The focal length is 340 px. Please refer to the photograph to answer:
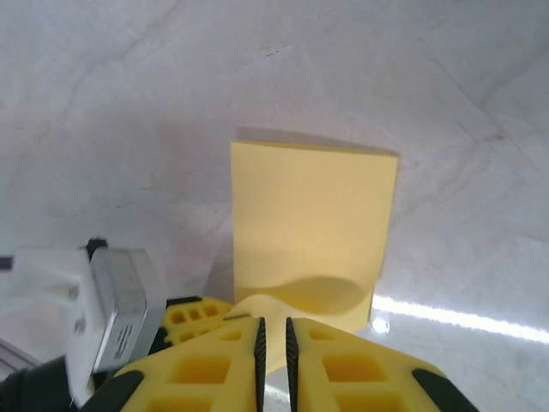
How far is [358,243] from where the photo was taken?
19.2cm

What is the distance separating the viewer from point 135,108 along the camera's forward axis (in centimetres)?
26.4

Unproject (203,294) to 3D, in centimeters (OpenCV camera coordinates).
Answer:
(-5.3, 6.9, 26.5)

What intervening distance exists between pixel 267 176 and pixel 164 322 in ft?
0.360

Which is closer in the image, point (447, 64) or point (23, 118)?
point (447, 64)

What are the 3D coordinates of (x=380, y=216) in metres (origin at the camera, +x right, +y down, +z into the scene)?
(0.060, 0.005, 0.183)

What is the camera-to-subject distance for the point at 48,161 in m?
0.346

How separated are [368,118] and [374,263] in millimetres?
80

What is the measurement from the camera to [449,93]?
0.155m

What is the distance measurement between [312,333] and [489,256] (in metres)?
0.125

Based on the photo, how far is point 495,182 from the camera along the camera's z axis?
153 millimetres

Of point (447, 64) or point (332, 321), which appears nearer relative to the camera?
point (447, 64)

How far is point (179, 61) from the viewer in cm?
23.2

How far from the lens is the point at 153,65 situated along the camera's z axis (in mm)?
246

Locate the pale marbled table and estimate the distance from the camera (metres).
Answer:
[129, 103], 0.266 metres

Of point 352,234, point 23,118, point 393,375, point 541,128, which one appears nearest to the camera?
point 393,375

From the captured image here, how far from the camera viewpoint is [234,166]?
22.6 centimetres

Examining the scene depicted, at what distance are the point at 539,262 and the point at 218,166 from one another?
0.185 metres
